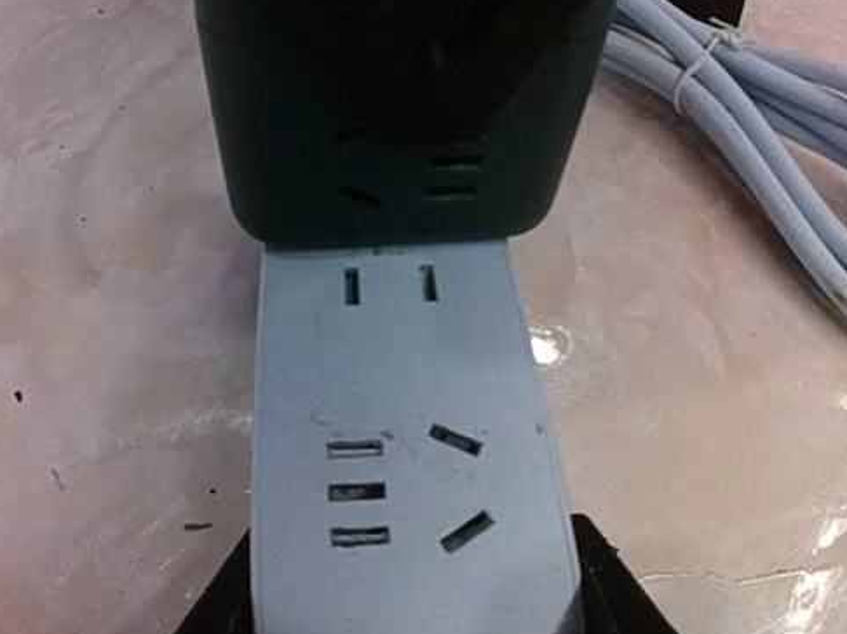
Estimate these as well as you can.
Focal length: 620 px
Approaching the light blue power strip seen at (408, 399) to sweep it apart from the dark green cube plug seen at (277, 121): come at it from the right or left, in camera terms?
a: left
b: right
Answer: a
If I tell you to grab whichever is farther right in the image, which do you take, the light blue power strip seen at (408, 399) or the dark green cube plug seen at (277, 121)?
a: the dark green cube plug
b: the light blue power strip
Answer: b
